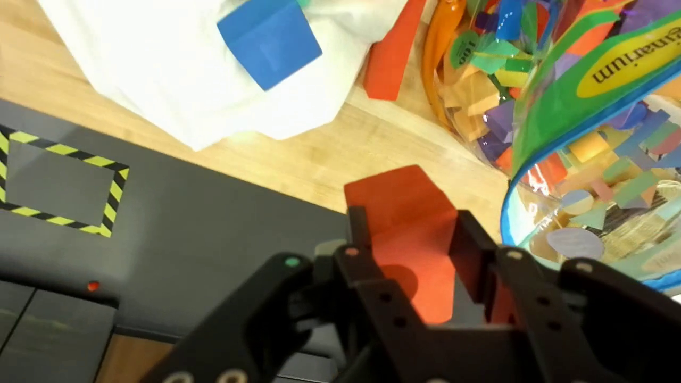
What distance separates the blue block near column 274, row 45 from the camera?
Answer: 37.2 cm
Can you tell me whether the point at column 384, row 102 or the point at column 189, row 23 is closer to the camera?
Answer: the point at column 189, row 23
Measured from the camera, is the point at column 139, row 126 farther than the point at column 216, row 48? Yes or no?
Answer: yes
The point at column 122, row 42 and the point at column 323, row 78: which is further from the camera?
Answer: the point at column 323, row 78
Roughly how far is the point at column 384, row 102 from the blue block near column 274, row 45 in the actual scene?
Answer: 19.7 cm
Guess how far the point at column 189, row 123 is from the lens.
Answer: 47.2 cm
